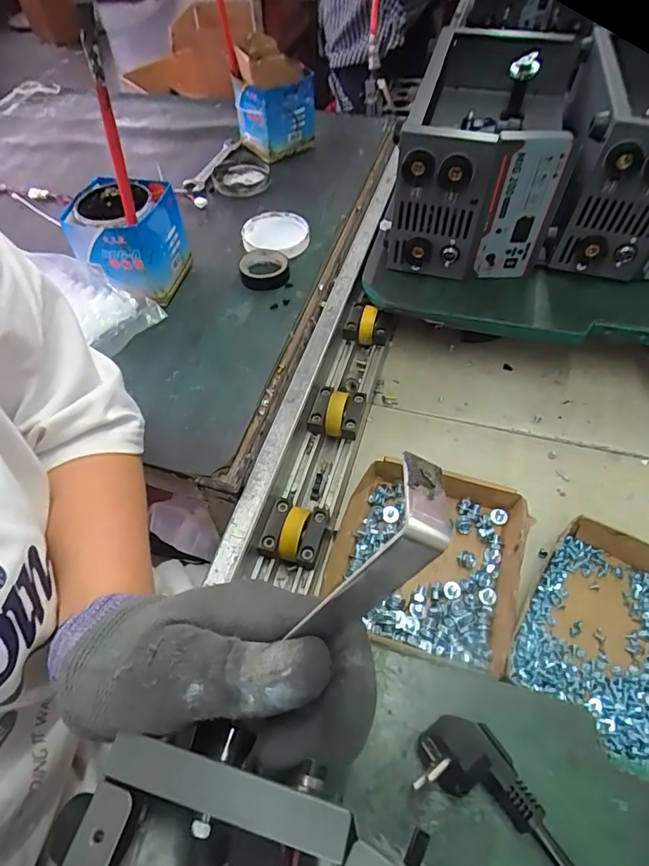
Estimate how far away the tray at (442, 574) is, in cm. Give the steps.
Endpoints: (324, 567), (518, 617)
True size ≈ 18.5 cm
Apparent size = √((518 − 324)² + (617 − 567)²) = 200 px
Focal length ≈ 490 px
Depth = focal length × true size ÷ apparent size = 490 × 18.5 ÷ 200 = 45.3 cm
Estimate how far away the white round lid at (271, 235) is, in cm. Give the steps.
Endpoints: (240, 235), (310, 235)
True size ≈ 9.0 cm
Apparent size = 310 − 240 = 70 px
Depth = focal length × true size ÷ apparent size = 490 × 9.0 ÷ 70 = 63.0 cm
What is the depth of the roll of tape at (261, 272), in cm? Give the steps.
Endpoints: (239, 270), (289, 270)
True size ≈ 6.1 cm
Apparent size = 289 − 239 = 50 px
Depth = focal length × true size ÷ apparent size = 490 × 6.1 ÷ 50 = 59.8 cm
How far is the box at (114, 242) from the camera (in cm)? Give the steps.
Endpoints: (67, 241), (188, 241)
True size ≈ 13.8 cm
Apparent size = 188 − 67 = 121 px
Depth = focal length × true size ÷ apparent size = 490 × 13.8 ÷ 121 = 55.9 cm
